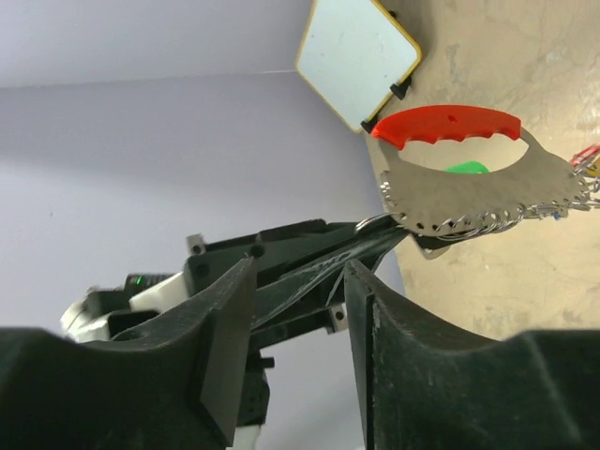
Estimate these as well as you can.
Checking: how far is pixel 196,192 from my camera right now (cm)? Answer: I'd estimate 80cm.
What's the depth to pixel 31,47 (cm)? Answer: About 69cm.
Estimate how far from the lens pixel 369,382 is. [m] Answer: Close to 0.11m.
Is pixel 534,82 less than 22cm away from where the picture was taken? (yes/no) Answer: no
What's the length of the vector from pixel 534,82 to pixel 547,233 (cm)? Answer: Roughly 17cm in a straight line.
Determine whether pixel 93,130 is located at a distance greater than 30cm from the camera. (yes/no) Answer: yes
